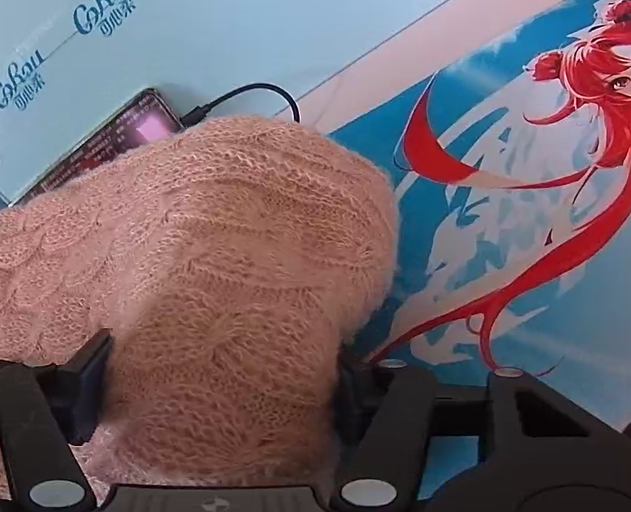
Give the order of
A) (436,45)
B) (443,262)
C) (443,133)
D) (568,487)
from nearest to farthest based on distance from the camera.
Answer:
(568,487), (443,262), (443,133), (436,45)

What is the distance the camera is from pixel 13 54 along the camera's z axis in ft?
1.005

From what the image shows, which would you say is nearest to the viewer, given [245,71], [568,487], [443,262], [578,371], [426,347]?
[568,487]

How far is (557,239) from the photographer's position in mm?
160

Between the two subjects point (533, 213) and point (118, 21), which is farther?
point (118, 21)

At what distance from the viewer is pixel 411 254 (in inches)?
7.67

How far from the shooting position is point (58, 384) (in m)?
0.094

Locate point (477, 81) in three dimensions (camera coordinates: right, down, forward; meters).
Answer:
(0.085, -0.085, 0.250)

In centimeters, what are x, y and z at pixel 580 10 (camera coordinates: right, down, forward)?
(14.9, -12.4, 23.7)

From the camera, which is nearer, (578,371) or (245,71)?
(578,371)

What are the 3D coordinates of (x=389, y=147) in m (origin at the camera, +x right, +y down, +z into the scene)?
(0.037, -0.052, 0.256)

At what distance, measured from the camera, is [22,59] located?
310 millimetres

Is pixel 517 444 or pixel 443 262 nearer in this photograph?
pixel 517 444

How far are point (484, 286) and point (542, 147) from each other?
0.220ft

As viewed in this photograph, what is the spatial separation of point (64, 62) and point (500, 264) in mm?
308

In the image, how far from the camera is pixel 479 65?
0.260m

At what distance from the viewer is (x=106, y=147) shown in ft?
1.145

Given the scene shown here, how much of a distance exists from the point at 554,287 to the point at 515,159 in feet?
0.222

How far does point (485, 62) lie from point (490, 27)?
0.043m

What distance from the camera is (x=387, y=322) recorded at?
17.9 cm

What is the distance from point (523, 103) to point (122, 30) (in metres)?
0.256

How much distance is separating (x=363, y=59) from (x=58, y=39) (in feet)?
0.702

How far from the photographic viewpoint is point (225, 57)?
33.9 centimetres
